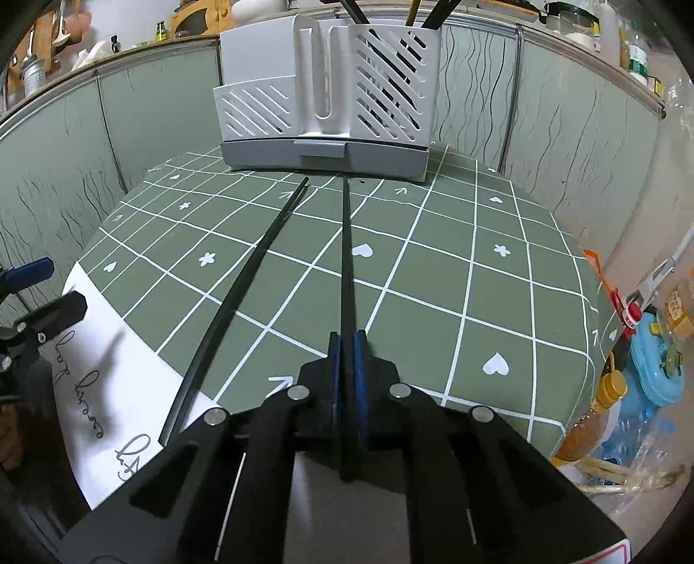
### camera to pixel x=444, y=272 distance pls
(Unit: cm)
16.3

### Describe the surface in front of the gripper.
It is a table covered with a green mat that has a white grid pattern.

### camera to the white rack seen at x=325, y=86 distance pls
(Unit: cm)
21.1

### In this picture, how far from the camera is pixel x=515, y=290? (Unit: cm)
15.2

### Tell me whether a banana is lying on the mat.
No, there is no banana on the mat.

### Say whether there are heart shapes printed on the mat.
Yes, there are.

